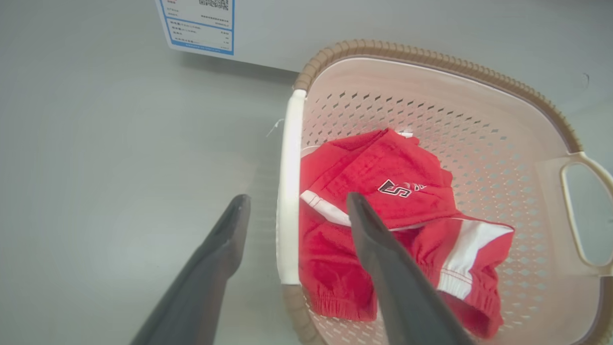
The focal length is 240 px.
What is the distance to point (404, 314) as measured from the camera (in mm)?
58

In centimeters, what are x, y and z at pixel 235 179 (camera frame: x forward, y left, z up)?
(30.6, 8.7, -0.9)

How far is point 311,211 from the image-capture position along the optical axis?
0.244m

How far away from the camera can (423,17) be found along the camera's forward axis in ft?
0.785

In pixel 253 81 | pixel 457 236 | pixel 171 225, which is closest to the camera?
pixel 457 236

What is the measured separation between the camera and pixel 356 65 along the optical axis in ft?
0.634

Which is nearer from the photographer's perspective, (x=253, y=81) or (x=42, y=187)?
(x=42, y=187)

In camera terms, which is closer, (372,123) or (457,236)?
(457,236)

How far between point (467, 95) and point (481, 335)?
21.5 cm

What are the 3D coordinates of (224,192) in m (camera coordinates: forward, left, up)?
(0.298, 0.099, -0.025)

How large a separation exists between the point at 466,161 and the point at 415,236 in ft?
0.523

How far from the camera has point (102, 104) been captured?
29.2 centimetres

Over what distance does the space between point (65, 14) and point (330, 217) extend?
441mm

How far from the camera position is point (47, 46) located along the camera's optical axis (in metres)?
0.295

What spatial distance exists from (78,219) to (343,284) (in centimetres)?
28.4

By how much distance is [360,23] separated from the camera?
0.253 meters

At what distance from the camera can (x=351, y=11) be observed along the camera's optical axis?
0.242 meters

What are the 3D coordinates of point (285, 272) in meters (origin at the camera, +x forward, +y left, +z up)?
(0.114, 0.010, -0.048)

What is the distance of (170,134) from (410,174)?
28.7 centimetres

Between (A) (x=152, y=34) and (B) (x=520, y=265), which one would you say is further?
(A) (x=152, y=34)

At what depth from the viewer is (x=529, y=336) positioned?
0.195 m

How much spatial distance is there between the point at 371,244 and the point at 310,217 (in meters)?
0.169

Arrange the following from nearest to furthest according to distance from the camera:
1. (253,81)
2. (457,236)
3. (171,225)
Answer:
(457,236) < (171,225) < (253,81)
